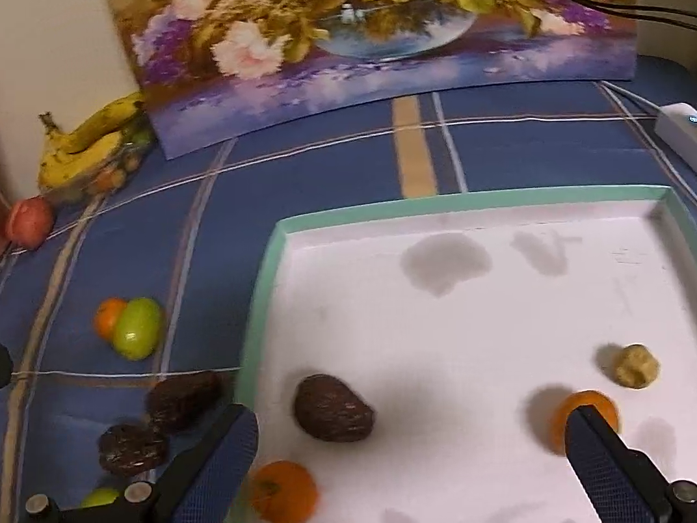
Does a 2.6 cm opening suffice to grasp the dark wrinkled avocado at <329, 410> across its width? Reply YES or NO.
NO.
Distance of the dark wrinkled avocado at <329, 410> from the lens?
About 19.0 cm.
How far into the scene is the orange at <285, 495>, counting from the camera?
It's about 16.7 cm away.
